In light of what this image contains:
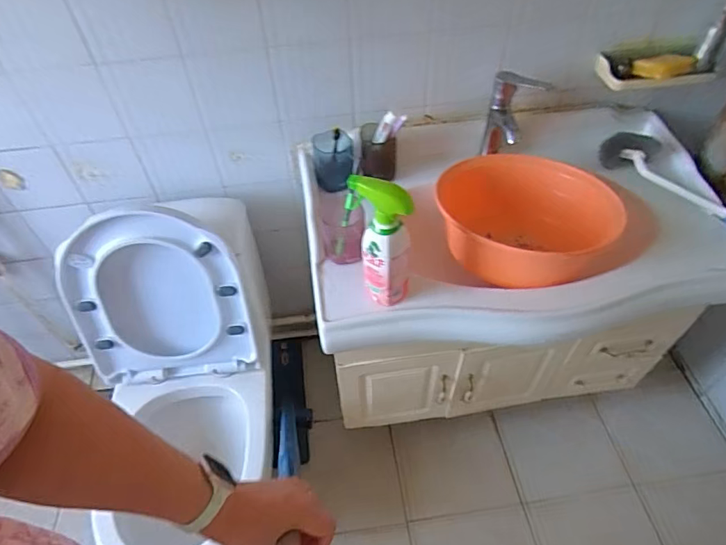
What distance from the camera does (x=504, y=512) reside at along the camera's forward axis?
1.23 metres

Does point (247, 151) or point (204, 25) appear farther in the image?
point (247, 151)

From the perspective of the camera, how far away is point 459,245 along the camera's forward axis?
829mm

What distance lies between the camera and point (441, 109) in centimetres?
102.1

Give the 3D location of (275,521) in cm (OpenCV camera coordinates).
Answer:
(-8.7, 24.6, 47.3)

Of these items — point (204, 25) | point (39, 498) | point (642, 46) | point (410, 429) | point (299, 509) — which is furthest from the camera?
point (410, 429)

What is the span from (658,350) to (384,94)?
840mm

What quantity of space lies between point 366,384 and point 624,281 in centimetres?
52.7

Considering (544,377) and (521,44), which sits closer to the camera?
(521,44)

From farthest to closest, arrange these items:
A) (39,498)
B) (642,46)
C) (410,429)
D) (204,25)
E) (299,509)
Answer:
1. (410,429)
2. (642,46)
3. (204,25)
4. (299,509)
5. (39,498)

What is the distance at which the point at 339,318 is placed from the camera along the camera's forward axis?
0.79m

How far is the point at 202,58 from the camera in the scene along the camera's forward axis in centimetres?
85.0

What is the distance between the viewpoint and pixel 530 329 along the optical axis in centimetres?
79.2

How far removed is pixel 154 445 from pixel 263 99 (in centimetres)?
71.4

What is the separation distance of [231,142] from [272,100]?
0.444 ft

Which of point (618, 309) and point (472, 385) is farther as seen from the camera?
point (472, 385)

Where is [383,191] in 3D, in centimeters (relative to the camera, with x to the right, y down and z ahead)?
(2.8, -11.2, 66.4)

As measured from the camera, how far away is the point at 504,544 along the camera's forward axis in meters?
1.18

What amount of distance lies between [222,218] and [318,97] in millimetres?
377

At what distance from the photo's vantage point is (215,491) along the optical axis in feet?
1.47

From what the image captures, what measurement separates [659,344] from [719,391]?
0.45 metres

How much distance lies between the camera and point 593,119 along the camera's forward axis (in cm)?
103.7

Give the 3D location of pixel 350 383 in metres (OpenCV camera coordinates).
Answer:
(-0.027, 0.230, 0.993)
